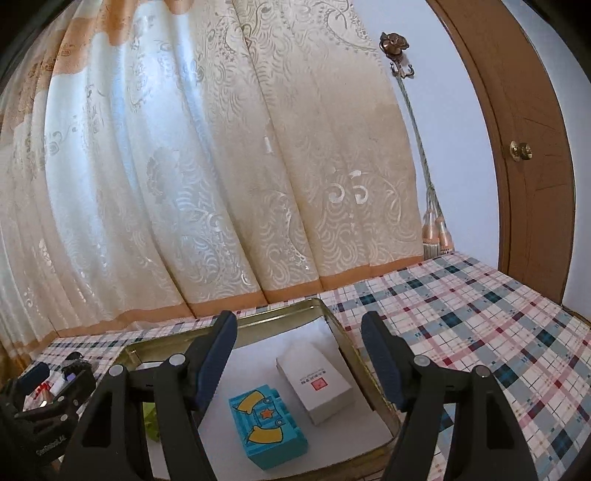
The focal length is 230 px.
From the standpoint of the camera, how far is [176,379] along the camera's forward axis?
0.061m

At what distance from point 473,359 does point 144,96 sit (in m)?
0.568

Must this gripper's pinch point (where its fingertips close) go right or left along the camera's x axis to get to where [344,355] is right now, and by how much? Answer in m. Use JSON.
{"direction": "right", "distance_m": 0.047}

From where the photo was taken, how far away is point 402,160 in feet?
1.028

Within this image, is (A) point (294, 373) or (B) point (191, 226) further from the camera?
(B) point (191, 226)

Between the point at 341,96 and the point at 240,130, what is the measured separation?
0.158 metres

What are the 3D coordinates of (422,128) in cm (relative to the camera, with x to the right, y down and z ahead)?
(24.7, -25.0, 35.0)

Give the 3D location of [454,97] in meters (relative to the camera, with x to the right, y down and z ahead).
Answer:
(0.354, -0.358, 0.326)

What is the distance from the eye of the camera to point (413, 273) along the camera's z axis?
0.355 metres

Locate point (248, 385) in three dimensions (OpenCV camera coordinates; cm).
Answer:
(-5.3, 13.8, 20.9)

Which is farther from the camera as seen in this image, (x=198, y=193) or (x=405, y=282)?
(x=405, y=282)

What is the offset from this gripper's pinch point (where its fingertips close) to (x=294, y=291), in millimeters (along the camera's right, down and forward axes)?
(-8, 25, 252)

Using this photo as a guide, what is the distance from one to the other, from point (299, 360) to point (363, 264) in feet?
0.728

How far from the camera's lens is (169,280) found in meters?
0.364

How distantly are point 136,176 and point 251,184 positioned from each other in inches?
8.19

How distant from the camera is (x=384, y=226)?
0.352 m

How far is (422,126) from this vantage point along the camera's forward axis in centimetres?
34.9

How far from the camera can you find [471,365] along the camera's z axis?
15.3 cm

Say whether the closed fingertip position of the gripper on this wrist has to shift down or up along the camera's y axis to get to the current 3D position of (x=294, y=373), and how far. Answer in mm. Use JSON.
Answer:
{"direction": "down", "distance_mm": 70}

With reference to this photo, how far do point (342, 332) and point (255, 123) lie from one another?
11.61 inches

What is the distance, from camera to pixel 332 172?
1.019 ft

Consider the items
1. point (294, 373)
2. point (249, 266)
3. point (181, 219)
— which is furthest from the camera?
point (249, 266)

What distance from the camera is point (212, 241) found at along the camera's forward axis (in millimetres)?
336

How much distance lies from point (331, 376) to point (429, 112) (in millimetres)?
496

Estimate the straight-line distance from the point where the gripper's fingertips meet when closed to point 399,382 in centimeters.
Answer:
7.4

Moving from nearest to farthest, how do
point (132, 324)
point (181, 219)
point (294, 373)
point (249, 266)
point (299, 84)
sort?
point (294, 373) < point (299, 84) < point (181, 219) < point (249, 266) < point (132, 324)

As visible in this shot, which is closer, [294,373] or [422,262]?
[294,373]
